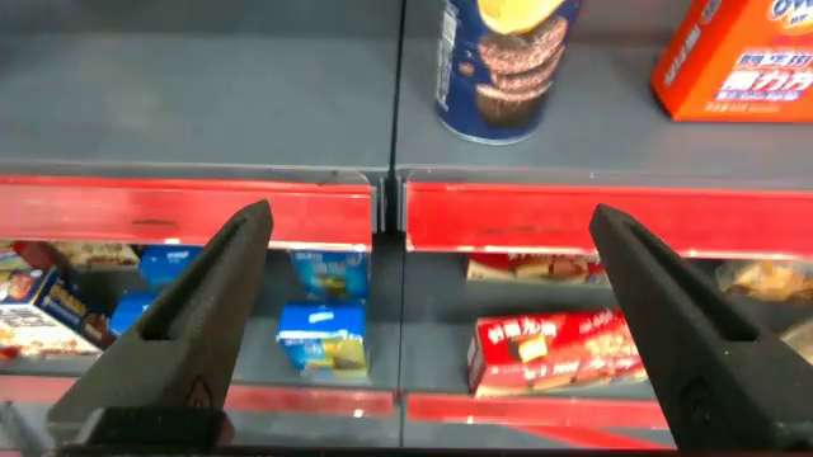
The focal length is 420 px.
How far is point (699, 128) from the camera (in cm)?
24.6
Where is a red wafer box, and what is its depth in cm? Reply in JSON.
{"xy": [537, 353], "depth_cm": 46.7}
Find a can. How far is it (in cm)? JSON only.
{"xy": [503, 36], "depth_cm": 19.1}
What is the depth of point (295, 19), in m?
0.331
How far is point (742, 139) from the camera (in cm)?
24.0
